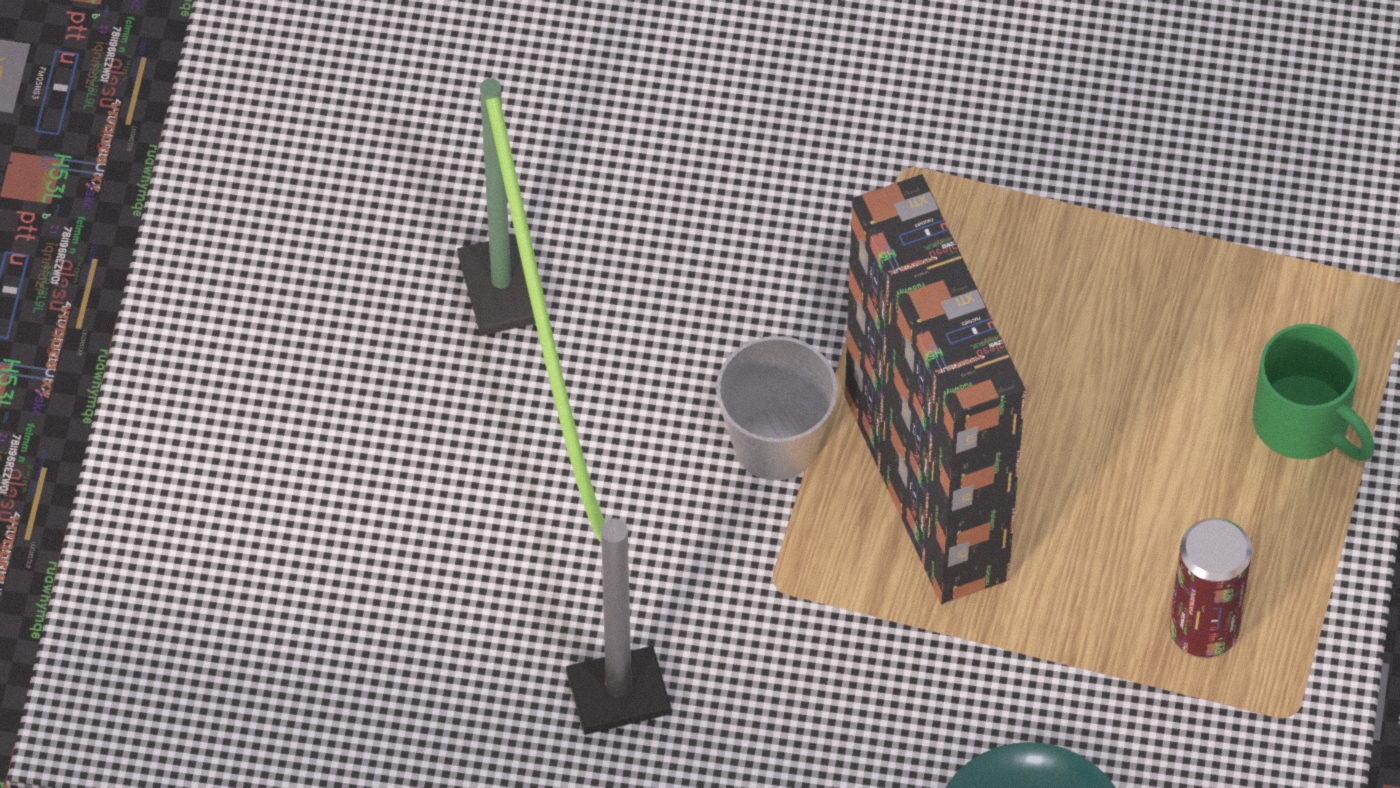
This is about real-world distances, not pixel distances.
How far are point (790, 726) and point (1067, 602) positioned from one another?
9.27 inches

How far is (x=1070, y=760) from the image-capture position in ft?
15.544

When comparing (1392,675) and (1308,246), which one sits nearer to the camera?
(1308,246)

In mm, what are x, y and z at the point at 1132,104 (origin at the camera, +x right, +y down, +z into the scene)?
(343, -230, 5037)

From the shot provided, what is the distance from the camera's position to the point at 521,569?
190.35 inches

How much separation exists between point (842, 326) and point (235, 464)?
1.586 feet

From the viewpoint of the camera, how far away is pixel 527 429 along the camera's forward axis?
4894 mm

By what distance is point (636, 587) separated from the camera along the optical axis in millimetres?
4827

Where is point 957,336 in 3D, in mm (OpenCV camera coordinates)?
(186, -42, 4588)

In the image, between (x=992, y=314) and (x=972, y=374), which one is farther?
(x=992, y=314)

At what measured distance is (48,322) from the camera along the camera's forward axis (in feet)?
19.428

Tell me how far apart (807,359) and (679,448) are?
0.420 feet

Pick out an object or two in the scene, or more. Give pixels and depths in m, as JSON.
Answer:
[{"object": "can", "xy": [1210, 587], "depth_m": 4.692}, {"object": "cup", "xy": [776, 404], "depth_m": 4.894}]

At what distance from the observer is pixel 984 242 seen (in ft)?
16.322

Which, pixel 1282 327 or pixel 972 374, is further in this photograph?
pixel 1282 327

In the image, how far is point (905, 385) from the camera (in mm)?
4683

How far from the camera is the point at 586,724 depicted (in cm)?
475.4

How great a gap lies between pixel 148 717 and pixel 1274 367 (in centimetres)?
90.3
